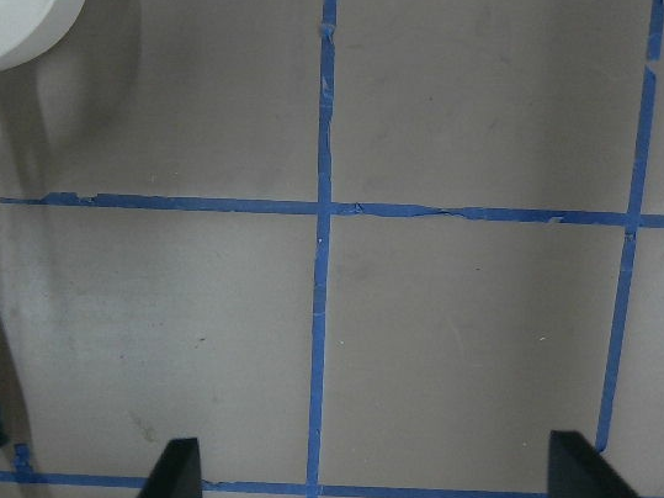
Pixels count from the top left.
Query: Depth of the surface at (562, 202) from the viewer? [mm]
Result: around 439 mm
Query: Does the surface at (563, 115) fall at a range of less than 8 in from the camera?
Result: no
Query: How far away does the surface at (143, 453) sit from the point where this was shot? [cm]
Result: around 48.1 cm
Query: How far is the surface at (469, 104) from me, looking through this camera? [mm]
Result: around 425 mm
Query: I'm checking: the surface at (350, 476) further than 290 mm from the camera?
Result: yes
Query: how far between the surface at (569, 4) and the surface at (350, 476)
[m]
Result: around 0.406 m
